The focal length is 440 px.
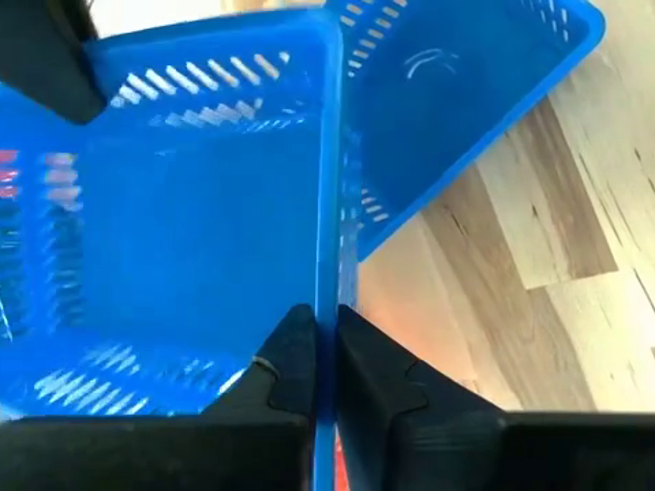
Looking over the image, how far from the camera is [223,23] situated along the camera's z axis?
12.3 cm

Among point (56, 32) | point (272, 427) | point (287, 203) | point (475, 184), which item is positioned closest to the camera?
point (272, 427)

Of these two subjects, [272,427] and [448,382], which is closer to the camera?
[272,427]

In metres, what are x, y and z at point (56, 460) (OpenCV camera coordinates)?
(-0.022, 0.017, 0.033)

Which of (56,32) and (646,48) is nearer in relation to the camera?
(56,32)

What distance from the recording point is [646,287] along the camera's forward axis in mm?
226

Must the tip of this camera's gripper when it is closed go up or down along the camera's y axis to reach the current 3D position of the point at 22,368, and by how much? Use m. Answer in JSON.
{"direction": "down", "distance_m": 0.034}

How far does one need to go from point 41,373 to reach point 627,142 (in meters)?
0.287

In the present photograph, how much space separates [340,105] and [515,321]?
0.690 feet

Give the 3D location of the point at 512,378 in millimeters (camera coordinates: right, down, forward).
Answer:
(109, 79, 271)

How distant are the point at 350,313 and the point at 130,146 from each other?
136mm

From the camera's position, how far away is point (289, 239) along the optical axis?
0.541ft

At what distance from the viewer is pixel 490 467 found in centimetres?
4.0

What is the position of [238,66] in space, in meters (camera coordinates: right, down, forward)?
(-0.028, -0.056, 0.137)

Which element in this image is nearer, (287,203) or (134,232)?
(287,203)

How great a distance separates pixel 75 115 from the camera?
15.7 cm

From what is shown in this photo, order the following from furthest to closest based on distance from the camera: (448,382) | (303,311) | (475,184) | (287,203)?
1. (475,184)
2. (287,203)
3. (303,311)
4. (448,382)

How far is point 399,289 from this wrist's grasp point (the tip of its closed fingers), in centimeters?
20.2

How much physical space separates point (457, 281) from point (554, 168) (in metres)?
0.084

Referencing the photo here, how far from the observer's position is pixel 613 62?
0.218 metres

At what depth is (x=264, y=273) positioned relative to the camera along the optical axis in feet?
0.557

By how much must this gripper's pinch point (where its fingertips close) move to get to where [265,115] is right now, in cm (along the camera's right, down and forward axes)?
(-2.3, -6.8, 5.2)

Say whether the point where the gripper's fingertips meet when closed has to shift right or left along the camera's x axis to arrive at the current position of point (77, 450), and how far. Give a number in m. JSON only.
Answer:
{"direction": "left", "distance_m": 0.020}

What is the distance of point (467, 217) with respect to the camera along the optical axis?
0.271m

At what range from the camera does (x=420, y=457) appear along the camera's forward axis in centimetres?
5.4

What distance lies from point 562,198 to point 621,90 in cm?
5.5

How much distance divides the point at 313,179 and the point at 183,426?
132 millimetres
